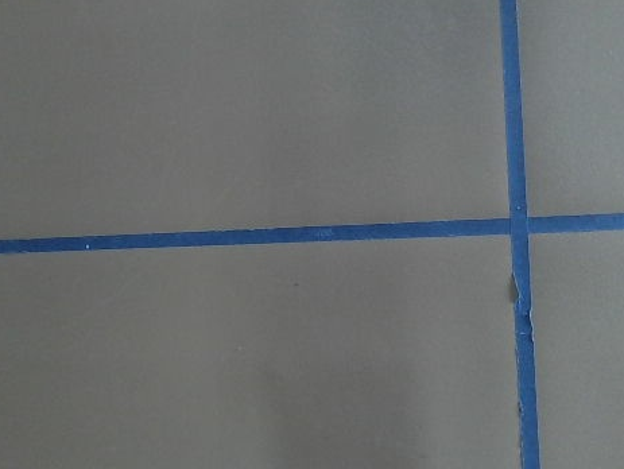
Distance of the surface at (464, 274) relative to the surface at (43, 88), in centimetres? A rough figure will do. 33 centimetres.
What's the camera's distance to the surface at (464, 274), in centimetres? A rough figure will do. 39 centimetres.
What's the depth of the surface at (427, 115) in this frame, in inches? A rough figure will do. 16 inches.
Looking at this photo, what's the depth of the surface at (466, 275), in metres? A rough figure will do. 0.39 metres.
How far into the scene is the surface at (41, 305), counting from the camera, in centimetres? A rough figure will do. 44 centimetres.
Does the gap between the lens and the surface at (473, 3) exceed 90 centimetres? No.
